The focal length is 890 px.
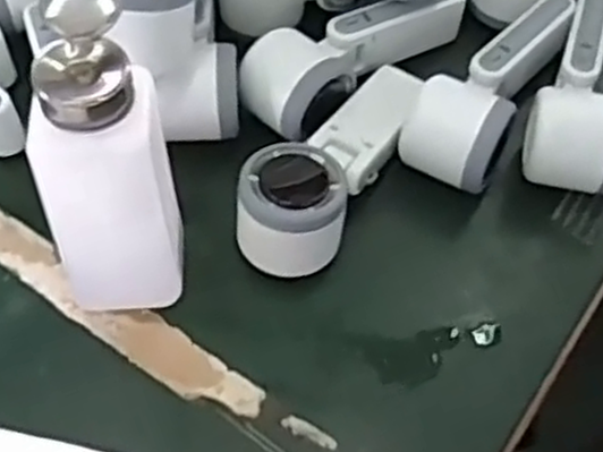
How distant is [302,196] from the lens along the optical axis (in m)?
0.47

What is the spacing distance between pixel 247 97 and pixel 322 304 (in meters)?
0.14

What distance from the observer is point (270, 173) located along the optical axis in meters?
0.48

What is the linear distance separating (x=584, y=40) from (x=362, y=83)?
0.472ft

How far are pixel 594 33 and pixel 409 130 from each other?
14.6cm

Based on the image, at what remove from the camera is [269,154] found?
1.595 ft

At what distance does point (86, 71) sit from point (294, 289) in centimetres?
18.1

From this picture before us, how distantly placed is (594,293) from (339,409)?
0.16 m

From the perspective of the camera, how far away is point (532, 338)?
48.5 centimetres

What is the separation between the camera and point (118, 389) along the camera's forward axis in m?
0.47

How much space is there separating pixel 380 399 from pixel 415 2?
245 mm

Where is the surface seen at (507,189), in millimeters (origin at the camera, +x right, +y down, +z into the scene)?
(126, -23, 534)

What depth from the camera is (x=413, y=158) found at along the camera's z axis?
520mm

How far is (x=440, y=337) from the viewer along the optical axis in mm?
485

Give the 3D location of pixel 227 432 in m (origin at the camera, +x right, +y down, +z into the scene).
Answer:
(-0.037, 0.103, 0.457)

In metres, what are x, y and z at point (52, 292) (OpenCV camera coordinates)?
(-0.137, 0.036, 0.498)

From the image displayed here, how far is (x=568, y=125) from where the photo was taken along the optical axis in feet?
1.67

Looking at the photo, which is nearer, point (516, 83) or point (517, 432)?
point (517, 432)

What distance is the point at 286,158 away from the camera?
487 millimetres
